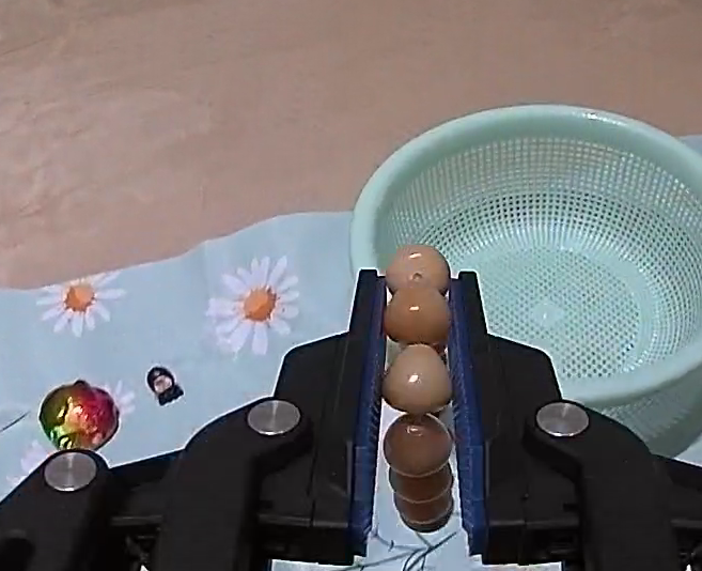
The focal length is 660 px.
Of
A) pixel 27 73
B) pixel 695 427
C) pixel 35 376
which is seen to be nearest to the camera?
pixel 695 427

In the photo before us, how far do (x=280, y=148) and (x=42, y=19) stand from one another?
0.507 metres

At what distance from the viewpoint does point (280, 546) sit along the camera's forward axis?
0.257 ft

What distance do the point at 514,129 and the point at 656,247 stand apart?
0.117 metres

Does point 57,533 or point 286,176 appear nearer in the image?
point 57,533

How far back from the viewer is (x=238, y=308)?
39.4 centimetres

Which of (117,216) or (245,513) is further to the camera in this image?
(117,216)

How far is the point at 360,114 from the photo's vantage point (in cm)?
52.6

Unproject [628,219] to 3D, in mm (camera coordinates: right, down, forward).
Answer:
(175, -37, 390)

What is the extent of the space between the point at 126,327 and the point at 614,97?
0.417m

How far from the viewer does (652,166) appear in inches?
14.16

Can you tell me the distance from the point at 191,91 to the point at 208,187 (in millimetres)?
152

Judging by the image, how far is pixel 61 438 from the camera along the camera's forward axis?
345mm

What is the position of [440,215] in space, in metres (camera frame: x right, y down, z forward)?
(0.055, -0.042, 0.398)

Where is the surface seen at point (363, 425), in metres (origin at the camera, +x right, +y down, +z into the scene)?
(0.001, 0.019, 0.089)

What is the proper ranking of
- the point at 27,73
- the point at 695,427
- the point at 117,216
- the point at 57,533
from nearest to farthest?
the point at 57,533, the point at 695,427, the point at 117,216, the point at 27,73

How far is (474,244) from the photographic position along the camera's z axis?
41.5cm

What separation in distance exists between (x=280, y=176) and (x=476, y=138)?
0.535 feet

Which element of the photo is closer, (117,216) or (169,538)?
(169,538)

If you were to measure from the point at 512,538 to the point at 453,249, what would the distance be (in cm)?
34.4

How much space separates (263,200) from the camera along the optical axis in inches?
18.32

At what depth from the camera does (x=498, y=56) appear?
1.847 ft

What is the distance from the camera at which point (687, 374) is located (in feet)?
0.834
